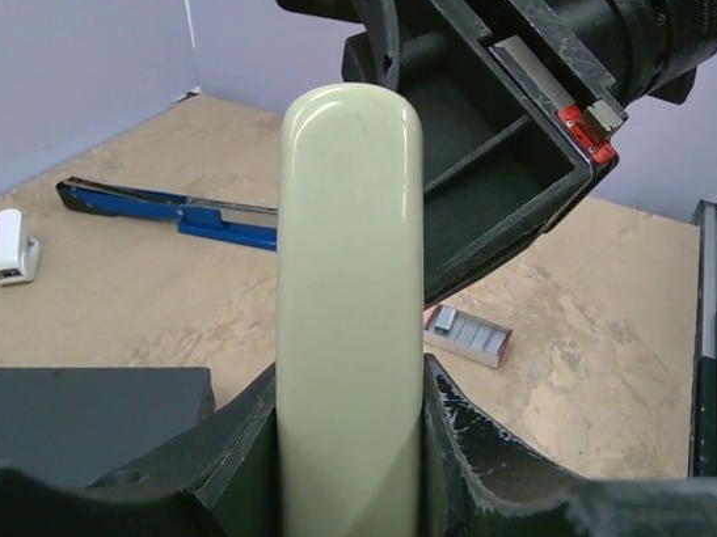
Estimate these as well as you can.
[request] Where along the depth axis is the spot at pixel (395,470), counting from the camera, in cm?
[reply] About 10.0 cm
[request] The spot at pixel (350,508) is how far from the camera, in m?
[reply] About 0.100 m
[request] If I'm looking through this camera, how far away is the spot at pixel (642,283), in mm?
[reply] About 536 mm
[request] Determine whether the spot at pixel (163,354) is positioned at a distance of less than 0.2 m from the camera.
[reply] No
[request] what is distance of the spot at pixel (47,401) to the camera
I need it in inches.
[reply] About 14.3 in
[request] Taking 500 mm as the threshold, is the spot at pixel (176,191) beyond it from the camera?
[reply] Yes
